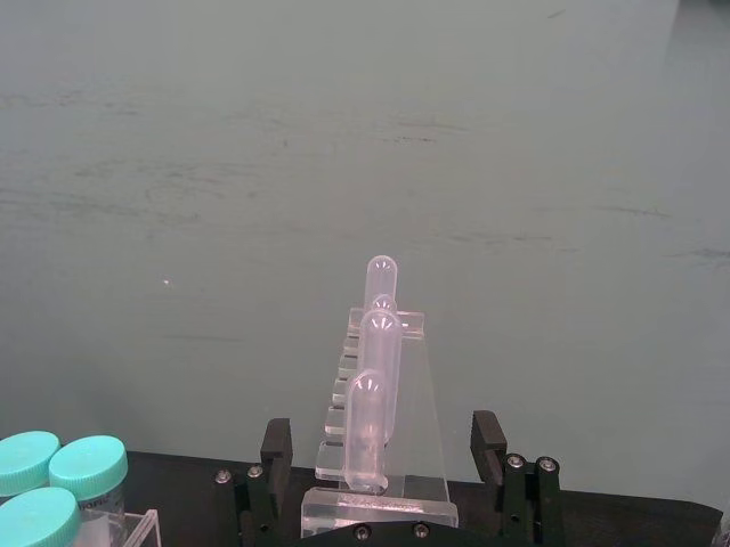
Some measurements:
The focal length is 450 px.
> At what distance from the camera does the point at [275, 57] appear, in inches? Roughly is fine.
21 inches.
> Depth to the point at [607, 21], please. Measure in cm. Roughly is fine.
52 centimetres.
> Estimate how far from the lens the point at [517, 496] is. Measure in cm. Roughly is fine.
12 centimetres.
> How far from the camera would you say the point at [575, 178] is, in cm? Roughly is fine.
57 centimetres.
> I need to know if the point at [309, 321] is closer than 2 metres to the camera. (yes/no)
Yes.
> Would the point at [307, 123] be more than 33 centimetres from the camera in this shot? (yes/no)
Yes.
